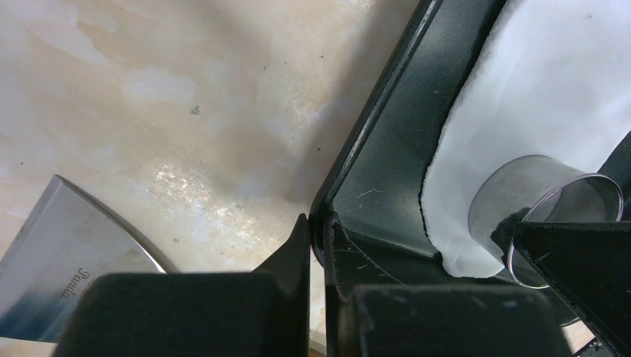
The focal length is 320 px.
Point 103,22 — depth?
The depth is 11.1 cm.
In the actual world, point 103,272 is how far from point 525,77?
Best guess: 22.1 cm.
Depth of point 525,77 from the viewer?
Close to 15.4 cm.
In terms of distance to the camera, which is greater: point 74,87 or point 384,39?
Point 384,39 is farther.
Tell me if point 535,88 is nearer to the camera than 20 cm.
yes
